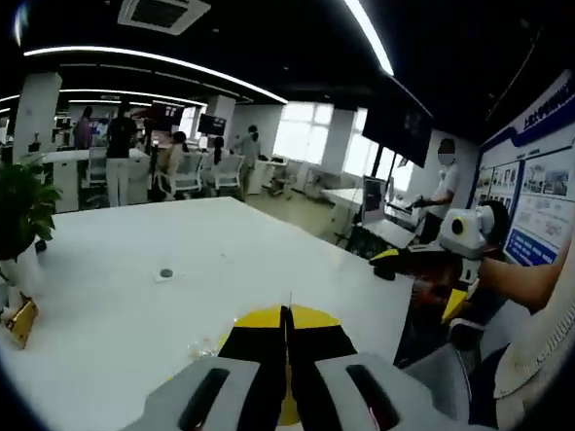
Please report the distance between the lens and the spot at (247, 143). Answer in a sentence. In this image, the depth of the spot at (247, 143) is roughly 361cm.
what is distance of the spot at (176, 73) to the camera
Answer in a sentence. Measured from the camera, the spot at (176, 73) is 379cm away.
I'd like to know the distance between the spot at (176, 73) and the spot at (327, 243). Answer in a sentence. The spot at (327, 243) lies at a distance from the spot at (176, 73) of about 559cm.
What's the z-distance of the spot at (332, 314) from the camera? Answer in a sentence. The z-distance from the camera to the spot at (332, 314) is 50cm.
